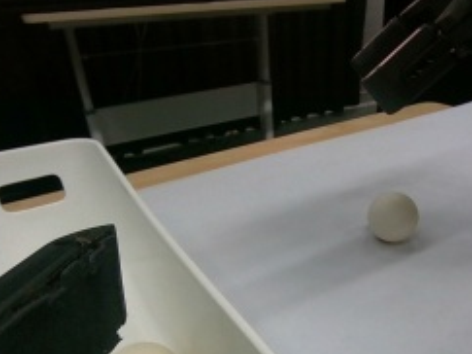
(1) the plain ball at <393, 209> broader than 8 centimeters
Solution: nope
